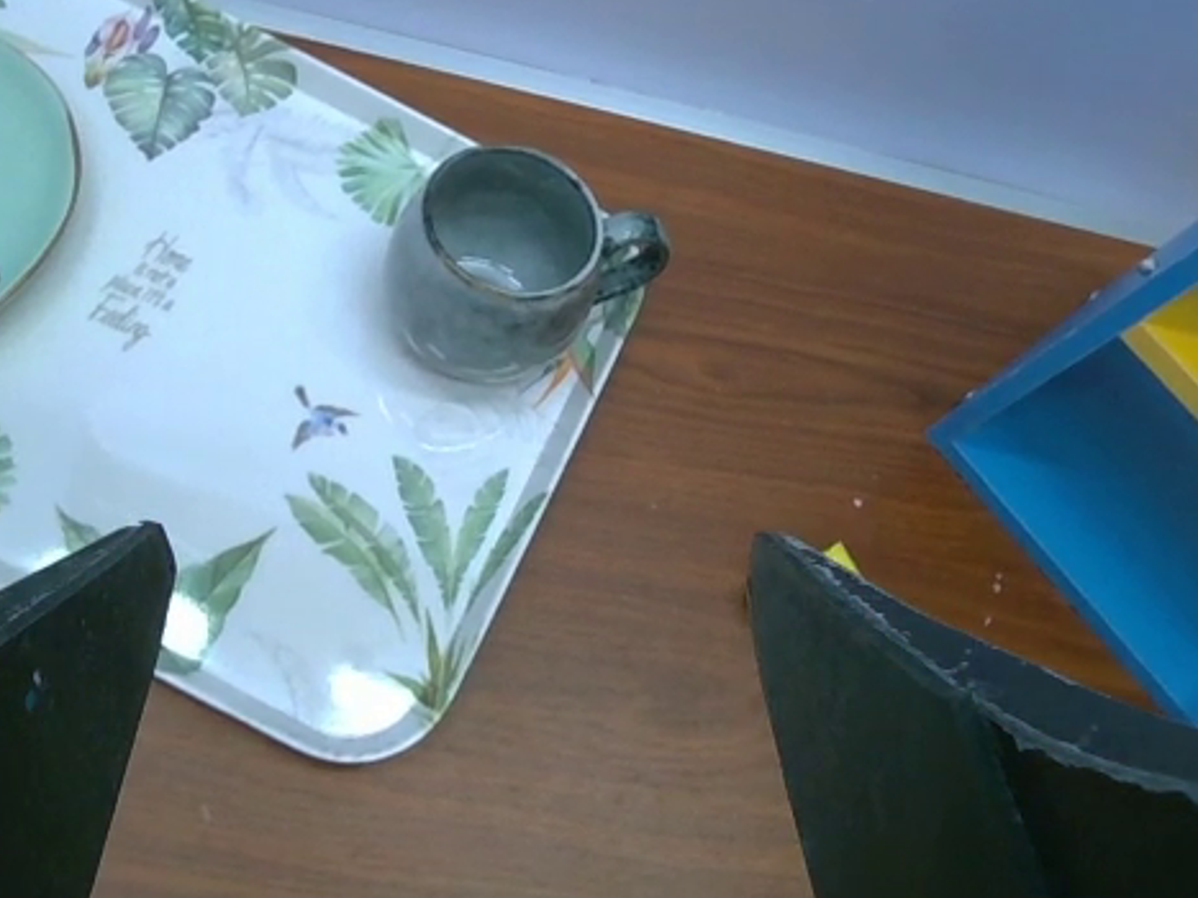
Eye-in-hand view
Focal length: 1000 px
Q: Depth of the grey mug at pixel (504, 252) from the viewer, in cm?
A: Close to 46.8 centimeters.
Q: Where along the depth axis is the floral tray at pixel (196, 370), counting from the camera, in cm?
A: 45.7 centimeters or so.
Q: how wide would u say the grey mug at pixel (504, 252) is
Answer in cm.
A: About 10.6 centimeters.
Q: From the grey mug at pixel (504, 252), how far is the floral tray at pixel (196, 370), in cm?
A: Roughly 15.1 centimeters.
